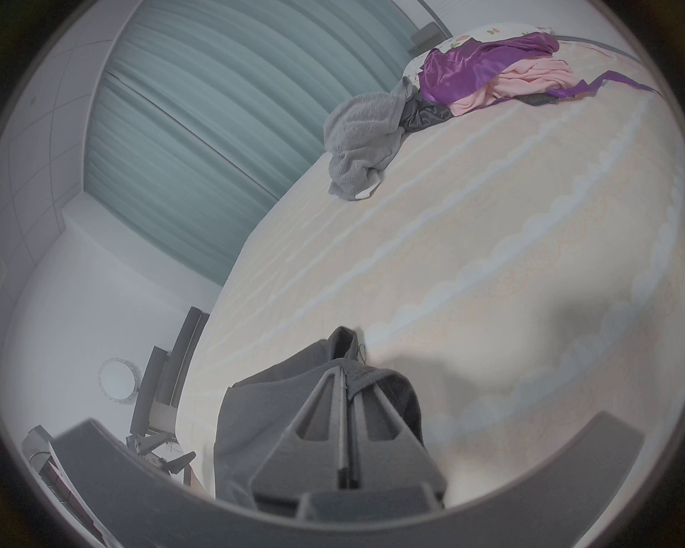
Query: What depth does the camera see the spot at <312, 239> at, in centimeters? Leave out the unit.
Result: 33.1
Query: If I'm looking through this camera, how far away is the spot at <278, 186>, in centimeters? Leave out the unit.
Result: 142.0
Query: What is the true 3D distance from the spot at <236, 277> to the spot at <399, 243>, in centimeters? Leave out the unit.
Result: 82.0
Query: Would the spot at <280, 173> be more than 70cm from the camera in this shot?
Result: Yep
